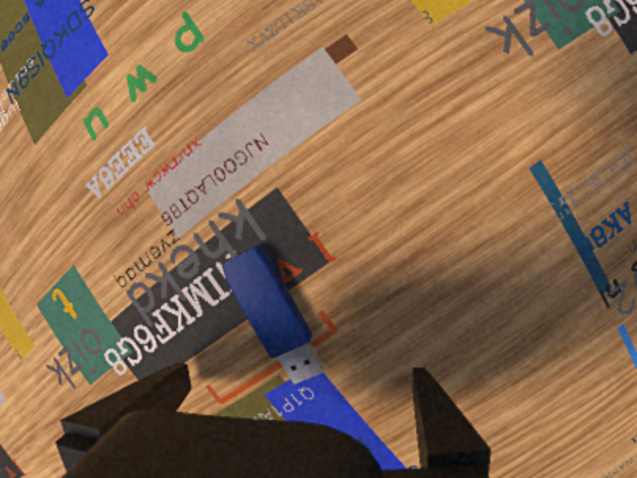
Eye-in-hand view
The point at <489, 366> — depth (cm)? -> 14.0 centimetres.
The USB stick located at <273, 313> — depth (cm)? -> 14.0 centimetres.
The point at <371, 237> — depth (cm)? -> 13.9 centimetres.
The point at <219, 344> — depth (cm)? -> 15.3 centimetres.
